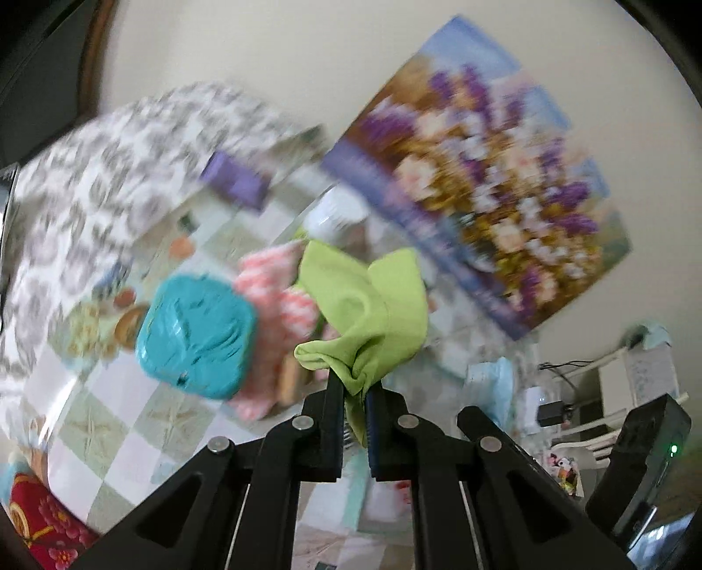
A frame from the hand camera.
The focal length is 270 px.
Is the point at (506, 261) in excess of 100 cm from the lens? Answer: Nope
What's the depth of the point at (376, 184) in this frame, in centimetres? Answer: ~45.4 cm
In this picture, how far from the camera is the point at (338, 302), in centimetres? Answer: ~13.8 cm
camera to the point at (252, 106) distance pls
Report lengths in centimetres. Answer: ~43.9 cm
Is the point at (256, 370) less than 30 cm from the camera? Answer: Yep
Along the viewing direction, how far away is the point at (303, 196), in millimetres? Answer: ~397 mm
